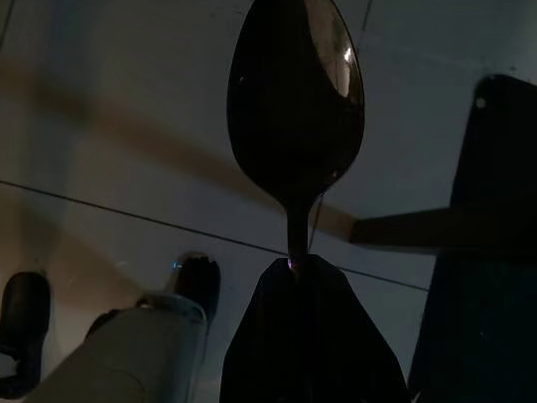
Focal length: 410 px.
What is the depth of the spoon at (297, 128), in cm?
11.5
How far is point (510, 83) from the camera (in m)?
0.686
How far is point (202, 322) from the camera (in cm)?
38.6
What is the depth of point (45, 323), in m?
0.630
